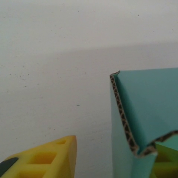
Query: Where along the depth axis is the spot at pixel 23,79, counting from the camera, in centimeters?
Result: 13.2 cm
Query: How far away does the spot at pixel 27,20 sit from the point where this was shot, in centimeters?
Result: 15.5 cm
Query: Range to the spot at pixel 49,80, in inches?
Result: 5.4 in
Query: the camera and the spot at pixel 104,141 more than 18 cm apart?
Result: no
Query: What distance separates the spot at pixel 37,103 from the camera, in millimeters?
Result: 127 mm
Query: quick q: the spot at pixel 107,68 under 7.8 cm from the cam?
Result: no
